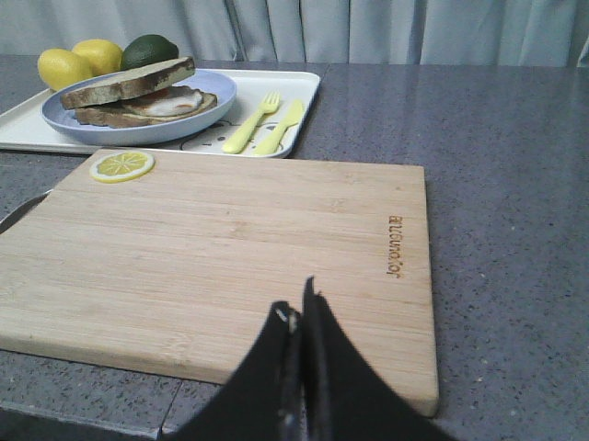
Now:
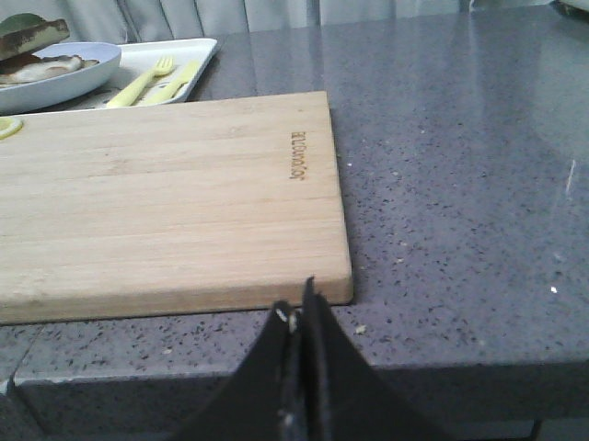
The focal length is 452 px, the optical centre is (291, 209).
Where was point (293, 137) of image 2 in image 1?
[390, 222]
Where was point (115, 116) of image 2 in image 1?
[232, 165]
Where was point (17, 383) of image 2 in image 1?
[164, 432]
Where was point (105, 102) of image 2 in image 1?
[220, 139]
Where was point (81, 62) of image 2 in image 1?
[201, 96]
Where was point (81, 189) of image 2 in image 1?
[209, 250]
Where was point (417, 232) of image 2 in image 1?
[497, 351]
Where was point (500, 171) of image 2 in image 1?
[584, 292]
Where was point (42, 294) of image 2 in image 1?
[186, 360]
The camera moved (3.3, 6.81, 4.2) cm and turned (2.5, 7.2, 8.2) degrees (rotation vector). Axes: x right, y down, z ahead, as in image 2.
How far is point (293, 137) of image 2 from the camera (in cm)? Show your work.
Match in image 1: (390, 222)
Lens distortion: small
Corrected for the turn = (390, 222) rotated by (-2.5, -7.2, -8.2) degrees = (334, 231)
Parallax in y = 231 - 137 = 94 px
Pixels from centre = 231 - 209 = 22 px
Depth = (focal length * move down - pixels from centre * move ahead) / parallax = (452 * 6.81 - 22 * 4.2) / 94 = (3078.12 - 92.4) / 94 = 2985.72 / 94 = 31.8 cm
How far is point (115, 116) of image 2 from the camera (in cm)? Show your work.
Match in image 1: (232, 165)
Lens distortion: small
Corrected for the turn = (232, 165) rotated by (-2.5, -7.2, -8.2) degrees = (169, 197)
Parallax in y = 197 - 116 = 81 px
Pixels from centre = 197 - 209 = -12 px
Depth = (focal length * move down - pixels from centre * move ahead) / parallax = (452 * 6.81 - (-12) * 4.2) / 81 = (3078.12 - (-50.4)) / 81 = 3128.52 / 81 = 38.6 cm
